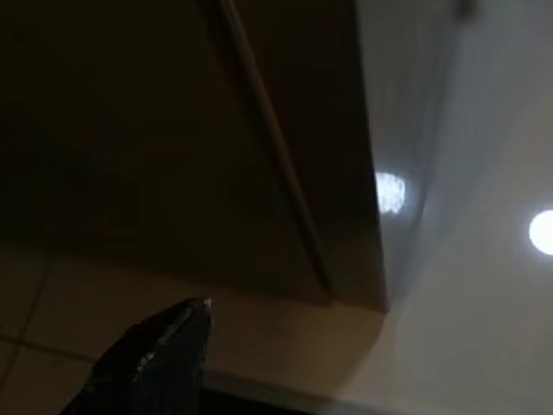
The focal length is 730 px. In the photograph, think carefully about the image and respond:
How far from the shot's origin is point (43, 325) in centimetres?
86.0

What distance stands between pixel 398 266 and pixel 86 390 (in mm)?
651

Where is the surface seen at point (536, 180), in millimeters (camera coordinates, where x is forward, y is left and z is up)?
(804, -298, 31)

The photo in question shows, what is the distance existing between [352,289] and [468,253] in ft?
0.535

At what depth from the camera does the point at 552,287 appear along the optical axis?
751 mm

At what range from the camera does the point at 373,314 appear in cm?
77.6

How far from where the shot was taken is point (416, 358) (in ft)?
2.452

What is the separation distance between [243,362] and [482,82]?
434 mm

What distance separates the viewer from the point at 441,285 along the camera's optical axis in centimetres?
77.5

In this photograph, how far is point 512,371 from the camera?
722mm

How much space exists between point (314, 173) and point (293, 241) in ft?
0.507

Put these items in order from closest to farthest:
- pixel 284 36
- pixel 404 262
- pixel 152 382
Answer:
pixel 152 382
pixel 284 36
pixel 404 262

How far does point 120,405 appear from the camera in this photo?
0.273 ft

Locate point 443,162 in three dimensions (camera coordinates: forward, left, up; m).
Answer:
(0.833, -0.196, 0.052)

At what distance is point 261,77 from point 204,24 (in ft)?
0.134

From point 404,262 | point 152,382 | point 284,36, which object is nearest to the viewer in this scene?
point 152,382

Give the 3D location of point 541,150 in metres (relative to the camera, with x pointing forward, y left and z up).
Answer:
(0.817, -0.309, 0.067)

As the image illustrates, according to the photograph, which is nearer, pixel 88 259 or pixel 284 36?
pixel 284 36

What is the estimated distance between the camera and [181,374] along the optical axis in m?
0.101

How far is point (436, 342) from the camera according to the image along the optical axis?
29.55 inches

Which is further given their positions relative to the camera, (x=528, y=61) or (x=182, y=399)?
(x=528, y=61)

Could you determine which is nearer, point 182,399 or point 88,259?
point 182,399

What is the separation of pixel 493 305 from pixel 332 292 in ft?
0.586
